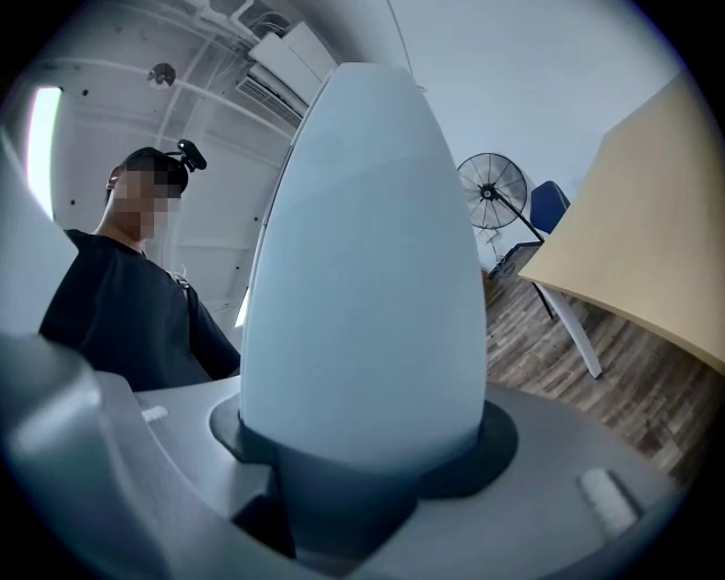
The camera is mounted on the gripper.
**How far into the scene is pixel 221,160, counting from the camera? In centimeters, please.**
175.1 cm

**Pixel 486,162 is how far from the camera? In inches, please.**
58.1 in

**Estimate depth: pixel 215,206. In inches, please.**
85.5 in

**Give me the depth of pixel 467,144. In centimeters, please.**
151.9 cm

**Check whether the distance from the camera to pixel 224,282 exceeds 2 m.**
yes

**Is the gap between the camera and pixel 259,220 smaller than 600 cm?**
yes

